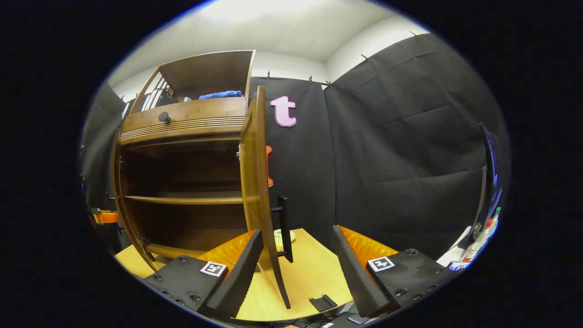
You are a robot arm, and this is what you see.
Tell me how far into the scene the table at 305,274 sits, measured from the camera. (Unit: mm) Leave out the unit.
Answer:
464
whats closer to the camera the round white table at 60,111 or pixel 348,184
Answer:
can't see any round white table
